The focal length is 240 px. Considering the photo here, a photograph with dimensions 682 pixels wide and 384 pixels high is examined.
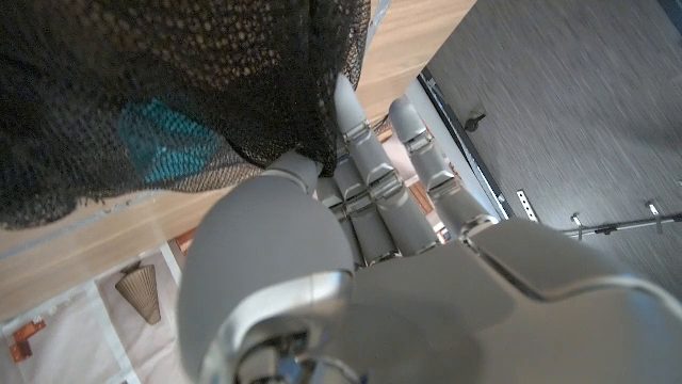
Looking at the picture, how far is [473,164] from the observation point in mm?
1746

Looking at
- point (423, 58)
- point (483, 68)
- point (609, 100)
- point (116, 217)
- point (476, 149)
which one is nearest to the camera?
point (116, 217)

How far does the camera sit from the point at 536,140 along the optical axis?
140.5 centimetres

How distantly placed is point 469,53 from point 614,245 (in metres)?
1.297

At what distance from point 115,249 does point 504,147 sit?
193.5cm

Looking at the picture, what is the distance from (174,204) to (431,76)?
74.60 inches

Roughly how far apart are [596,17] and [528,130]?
0.519 meters

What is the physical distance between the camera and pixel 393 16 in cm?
30.3

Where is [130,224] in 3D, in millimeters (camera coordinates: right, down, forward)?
(-349, 41, 403)

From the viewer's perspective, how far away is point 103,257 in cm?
45.7

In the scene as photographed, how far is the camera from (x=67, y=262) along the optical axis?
15.69 inches

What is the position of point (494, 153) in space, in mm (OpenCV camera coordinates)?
(1095, -287, 1632)

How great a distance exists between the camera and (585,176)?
1.286 meters

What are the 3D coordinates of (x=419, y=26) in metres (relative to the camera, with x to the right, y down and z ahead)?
(0.125, -0.237, 0.355)

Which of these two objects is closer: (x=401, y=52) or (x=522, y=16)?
(x=401, y=52)

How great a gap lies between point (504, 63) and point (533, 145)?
479 millimetres

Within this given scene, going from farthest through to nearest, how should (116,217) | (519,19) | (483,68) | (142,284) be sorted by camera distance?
(483,68), (519,19), (142,284), (116,217)

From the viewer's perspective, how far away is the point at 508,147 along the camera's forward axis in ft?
5.062

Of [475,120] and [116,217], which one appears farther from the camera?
[475,120]

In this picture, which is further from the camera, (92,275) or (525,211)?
(525,211)

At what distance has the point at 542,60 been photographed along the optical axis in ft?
4.063

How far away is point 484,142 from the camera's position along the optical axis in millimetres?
1657

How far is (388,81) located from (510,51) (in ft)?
4.433
